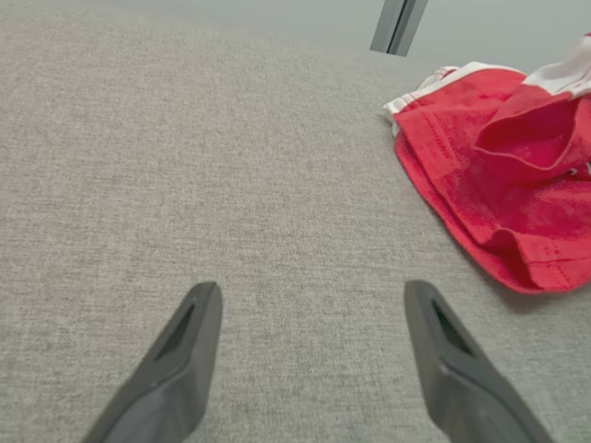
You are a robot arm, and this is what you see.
Q: Need to know the nearer one: point (x=314, y=330) or point (x=149, y=213).
A: Point (x=314, y=330).
Q: Depth-wise, which is further back, the garment at pixel (x=567, y=176) or point (x=376, y=65)?
A: Point (x=376, y=65).
Q: Point (x=118, y=320) is how far from the camera? A rough figure will do.
A: 15 centimeters.
Q: How far from the camera would you say point (x=358, y=131) is? A rough figure will do.
A: 27 centimeters.
Q: What's the z-distance of point (x=332, y=243) from the camera? A rough figure will do.
A: 20 centimeters.
